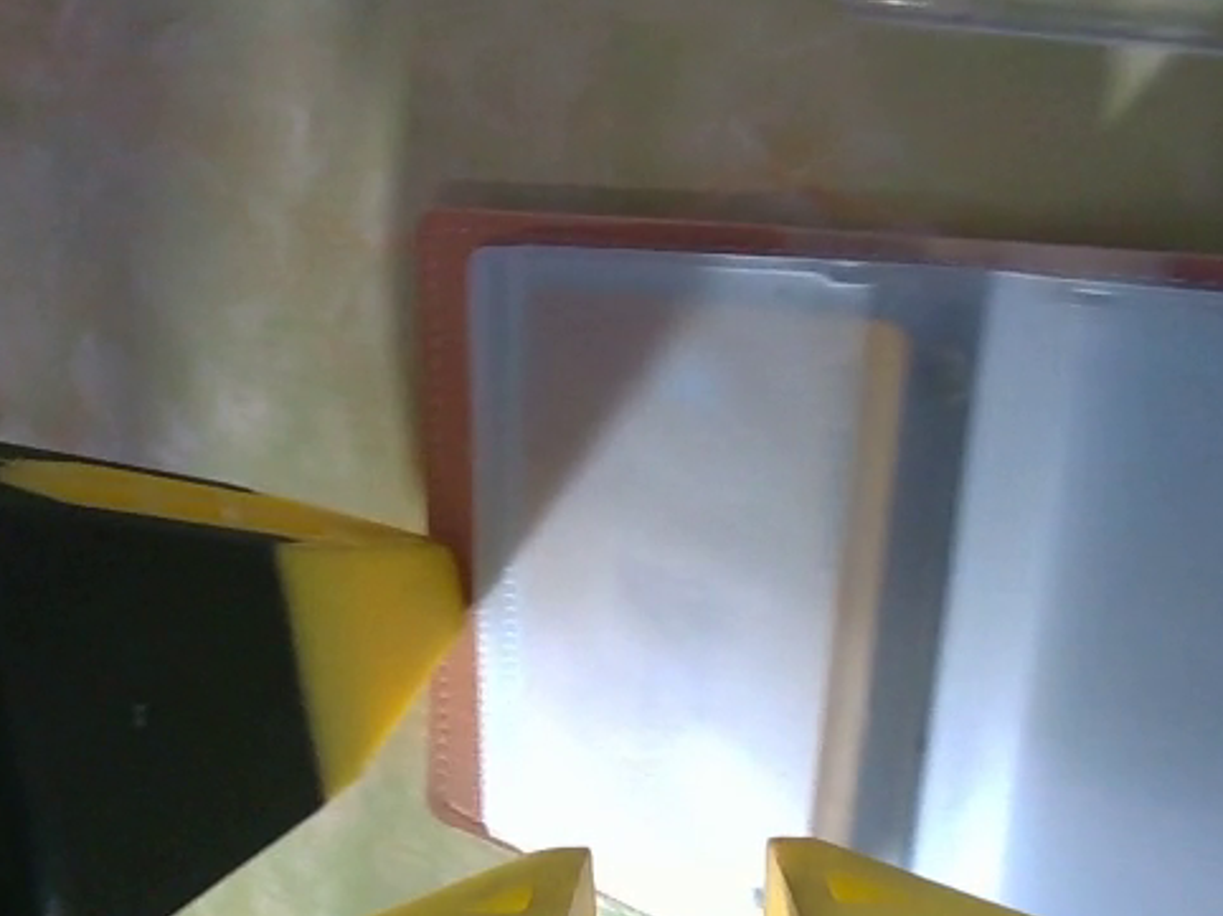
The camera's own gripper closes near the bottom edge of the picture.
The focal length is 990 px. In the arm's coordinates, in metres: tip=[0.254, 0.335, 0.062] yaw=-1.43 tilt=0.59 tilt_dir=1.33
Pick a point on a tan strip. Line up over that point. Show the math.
Tan strip: at (866, 582)
Spot straight below the gripper: (865, 704)
Gap right in the image ≈ -0.001 m
Gap up in the image ≈ 0.017 m
Image right, in the arm's axes = (cos(yaw), sin(yaw)) = (cos(-1.43), sin(-1.43)) = (0.140, -0.990)
Image up, in the arm's axes = (-sin(yaw), cos(yaw)) = (0.990, 0.140)
Move = gap right · image right + gap up · image up = -0.001 · (0.140, -0.990) + 0.017 · (0.990, 0.140) = (0.017, 0.003) m
Target = tip + move = (0.254, 0.335) + (0.017, 0.003) = (0.271, 0.338) m
Distance to move = √(0.017² + 0.003²) = 0.017 m
Lined up before the move (within 0.02 m)? 0.017 < 0.02, so yes
